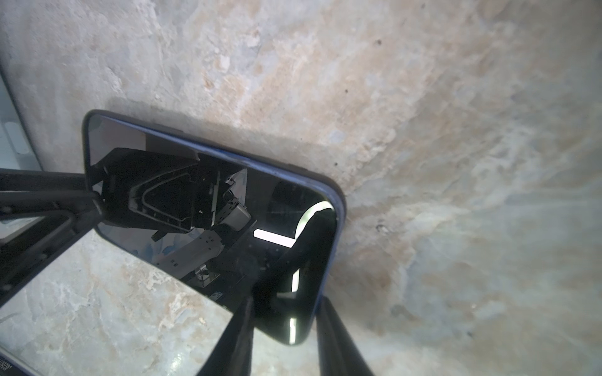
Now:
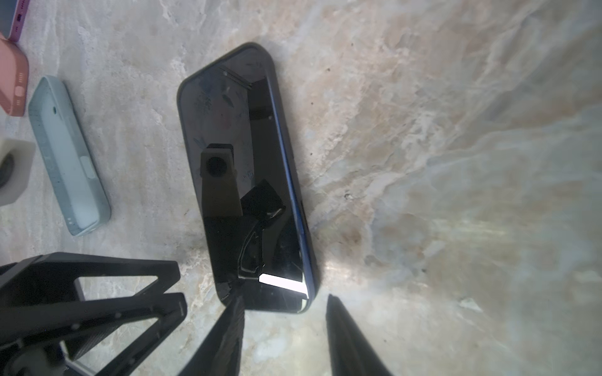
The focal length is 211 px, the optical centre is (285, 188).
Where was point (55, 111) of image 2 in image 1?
out of view
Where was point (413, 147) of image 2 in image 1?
[490, 175]
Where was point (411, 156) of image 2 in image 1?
[484, 188]
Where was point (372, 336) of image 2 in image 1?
out of view
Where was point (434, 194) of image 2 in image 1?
[505, 243]
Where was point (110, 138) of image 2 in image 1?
[48, 101]
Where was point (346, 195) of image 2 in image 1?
[379, 227]
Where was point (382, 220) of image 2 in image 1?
[425, 265]
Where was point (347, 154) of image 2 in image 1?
[389, 172]
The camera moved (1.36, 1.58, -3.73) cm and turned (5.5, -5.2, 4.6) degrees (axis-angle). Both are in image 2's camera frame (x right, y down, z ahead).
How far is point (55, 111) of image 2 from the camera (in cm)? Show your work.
In image 1: out of view, so can't triangulate
Estimated depth ≈ 23.1 cm
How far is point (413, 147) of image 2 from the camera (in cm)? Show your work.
In image 1: (490, 175)
Lens distortion: small
Without the rotation = (490, 175) rotated by (-5.5, 5.2, -4.6) degrees = (529, 176)
Parallax in x = 529 - 413 = 116 px
Pixels from centre = 529 - 285 = 244 px
Depth = (focal length · move right - pixels from centre · move ahead) / parallax = (211 · 1.36 - 244 · (-3.73)) / 116 = (286.96 - (-910.12)) / 116 = 1197.08 / 116 = 10.3 cm
